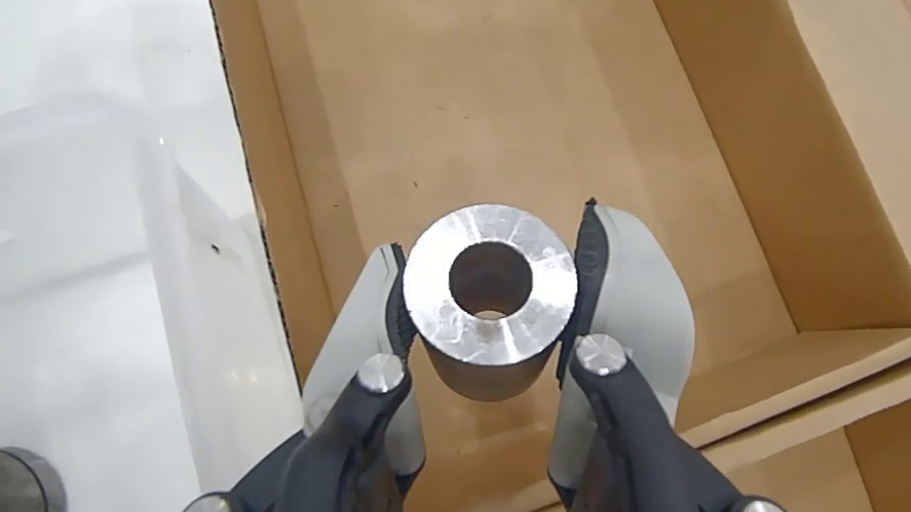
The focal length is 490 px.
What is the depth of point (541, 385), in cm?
21.2
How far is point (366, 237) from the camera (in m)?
0.219
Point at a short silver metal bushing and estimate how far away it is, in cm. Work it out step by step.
Pixel: (525, 331)
Edges: (406, 264), (561, 334)
Size in pixels = √((561 - 406)² + (334 - 264)²) = 170 px
Actual size ≈ 3.7 cm
Depth = focal length · actual size / size in pixels = 490 · 3.7 / 170 = 10.7 cm
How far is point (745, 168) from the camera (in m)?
0.233
